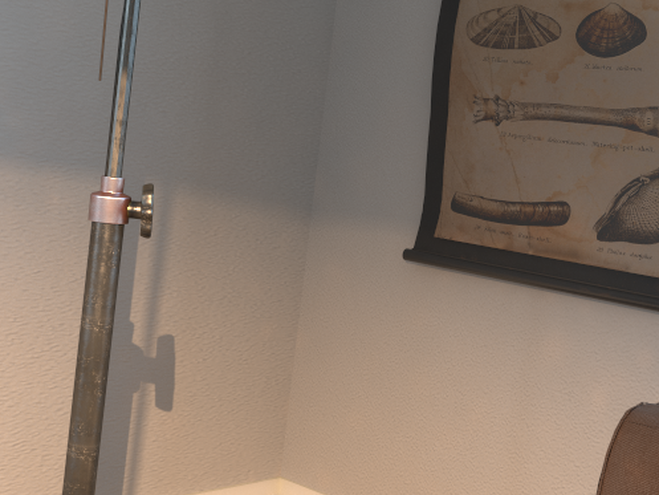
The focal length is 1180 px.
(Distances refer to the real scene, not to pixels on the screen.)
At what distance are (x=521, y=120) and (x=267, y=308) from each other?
70cm

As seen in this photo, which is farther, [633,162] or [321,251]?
[321,251]

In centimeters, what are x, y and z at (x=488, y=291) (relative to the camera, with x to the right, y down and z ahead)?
(30, 8, 220)

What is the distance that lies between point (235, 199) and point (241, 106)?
18 centimetres

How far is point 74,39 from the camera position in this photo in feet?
6.76

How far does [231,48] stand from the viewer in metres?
2.30

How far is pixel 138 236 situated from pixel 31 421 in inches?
14.7

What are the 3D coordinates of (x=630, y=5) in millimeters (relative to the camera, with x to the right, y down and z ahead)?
(509, -410, 1946)

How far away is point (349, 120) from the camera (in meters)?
2.45

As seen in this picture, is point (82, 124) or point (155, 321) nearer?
point (82, 124)

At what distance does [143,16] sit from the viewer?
2151 millimetres

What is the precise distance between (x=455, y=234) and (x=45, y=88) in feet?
2.53

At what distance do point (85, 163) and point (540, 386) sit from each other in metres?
0.90

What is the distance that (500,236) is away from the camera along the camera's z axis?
2.14 m

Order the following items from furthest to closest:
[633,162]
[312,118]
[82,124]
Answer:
[312,118] > [82,124] > [633,162]

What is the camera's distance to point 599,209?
6.54 feet

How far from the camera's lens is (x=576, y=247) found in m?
2.02

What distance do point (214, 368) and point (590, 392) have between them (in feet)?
2.54

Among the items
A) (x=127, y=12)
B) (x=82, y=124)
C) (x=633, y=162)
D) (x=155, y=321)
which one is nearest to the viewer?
(x=127, y=12)

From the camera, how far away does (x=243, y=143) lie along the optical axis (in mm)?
2362

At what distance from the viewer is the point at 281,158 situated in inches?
96.1

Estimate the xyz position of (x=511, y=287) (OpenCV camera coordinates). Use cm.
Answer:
(34, 7, 216)

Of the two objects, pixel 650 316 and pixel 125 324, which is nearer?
pixel 650 316
